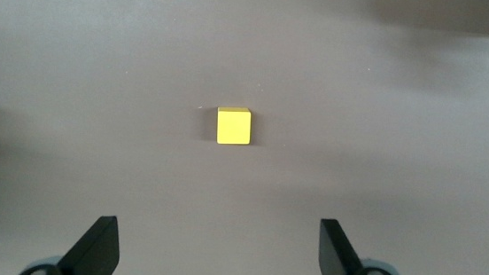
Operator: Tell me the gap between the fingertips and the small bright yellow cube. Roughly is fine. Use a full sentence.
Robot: The gap between the jaw tips and the small bright yellow cube is about 357 millimeters.
